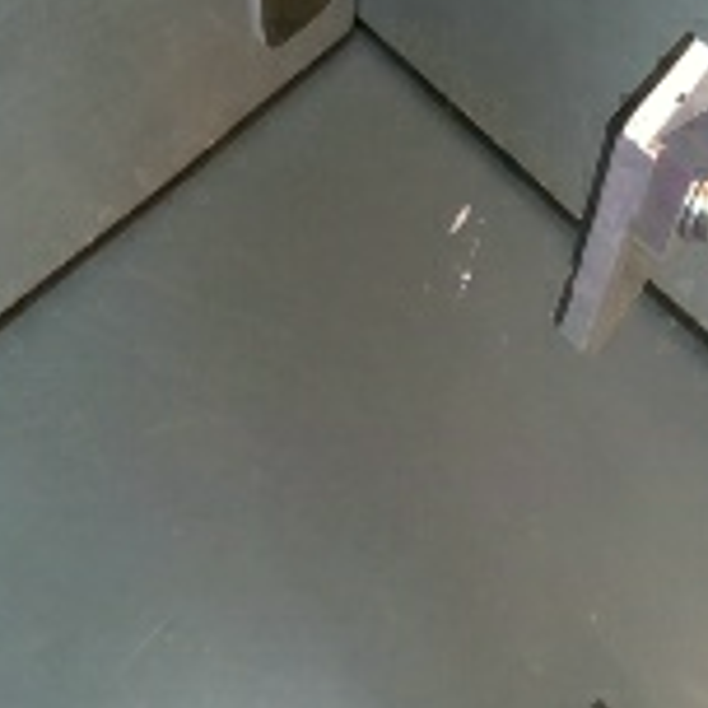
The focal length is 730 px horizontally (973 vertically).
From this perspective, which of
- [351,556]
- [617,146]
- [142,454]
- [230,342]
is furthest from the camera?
[230,342]

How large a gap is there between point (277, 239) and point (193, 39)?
9.3 cm

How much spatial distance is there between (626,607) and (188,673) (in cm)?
17.1

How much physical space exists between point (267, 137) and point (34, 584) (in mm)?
205

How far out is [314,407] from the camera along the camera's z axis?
33.1cm

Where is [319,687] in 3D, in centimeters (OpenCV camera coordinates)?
(-1.3, 9.3, 28.1)

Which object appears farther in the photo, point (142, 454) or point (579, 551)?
point (142, 454)

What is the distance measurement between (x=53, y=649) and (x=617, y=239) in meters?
0.255

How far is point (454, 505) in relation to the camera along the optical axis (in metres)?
0.309

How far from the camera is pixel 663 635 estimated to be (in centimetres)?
28.4

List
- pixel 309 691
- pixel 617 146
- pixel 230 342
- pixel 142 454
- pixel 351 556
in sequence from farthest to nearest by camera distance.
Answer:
pixel 230 342 > pixel 142 454 > pixel 351 556 > pixel 309 691 > pixel 617 146

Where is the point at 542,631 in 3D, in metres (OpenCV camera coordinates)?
(0.074, 0.081, 0.287)

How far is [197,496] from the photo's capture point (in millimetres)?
315

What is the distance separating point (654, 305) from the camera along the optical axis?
34.8cm

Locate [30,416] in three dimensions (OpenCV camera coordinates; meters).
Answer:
(-0.145, 0.021, 0.334)

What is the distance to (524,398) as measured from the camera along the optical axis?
0.329 m

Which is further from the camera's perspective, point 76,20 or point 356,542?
point 76,20

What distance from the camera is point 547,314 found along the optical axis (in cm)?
34.7

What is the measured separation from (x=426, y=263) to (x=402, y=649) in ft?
0.468

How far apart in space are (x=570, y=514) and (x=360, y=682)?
0.330 ft

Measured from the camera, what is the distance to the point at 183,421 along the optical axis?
0.330 metres

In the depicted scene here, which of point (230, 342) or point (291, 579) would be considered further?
point (230, 342)

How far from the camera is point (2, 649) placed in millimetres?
291
